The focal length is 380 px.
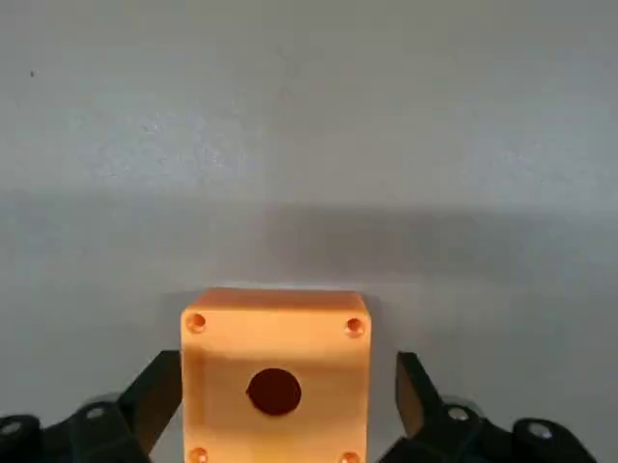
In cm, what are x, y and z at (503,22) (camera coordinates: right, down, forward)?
(8.9, -9.9, 17.1)

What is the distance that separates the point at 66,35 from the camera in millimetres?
171

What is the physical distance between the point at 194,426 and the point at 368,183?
5.13 inches

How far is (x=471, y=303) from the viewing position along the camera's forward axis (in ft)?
0.606

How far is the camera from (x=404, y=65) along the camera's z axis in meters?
0.173

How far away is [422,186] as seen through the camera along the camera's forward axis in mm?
179

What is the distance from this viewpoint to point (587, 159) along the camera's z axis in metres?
0.177

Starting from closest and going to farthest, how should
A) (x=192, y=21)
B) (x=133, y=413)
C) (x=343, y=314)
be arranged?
(x=133, y=413) → (x=343, y=314) → (x=192, y=21)

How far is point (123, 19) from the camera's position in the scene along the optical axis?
171 mm

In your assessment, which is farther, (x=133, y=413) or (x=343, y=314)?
(x=343, y=314)

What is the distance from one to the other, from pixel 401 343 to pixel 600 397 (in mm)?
106

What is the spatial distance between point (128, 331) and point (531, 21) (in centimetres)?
24.2

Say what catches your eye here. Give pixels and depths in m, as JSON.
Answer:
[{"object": "orange button box", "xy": [275, 374], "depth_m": 0.153}]

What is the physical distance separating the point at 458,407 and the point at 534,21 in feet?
0.570

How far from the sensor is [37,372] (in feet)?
0.620

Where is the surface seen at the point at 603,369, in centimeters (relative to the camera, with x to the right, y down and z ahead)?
(14.9, 6.8, 18.8)

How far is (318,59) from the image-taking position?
0.566 feet

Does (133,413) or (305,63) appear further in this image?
(305,63)
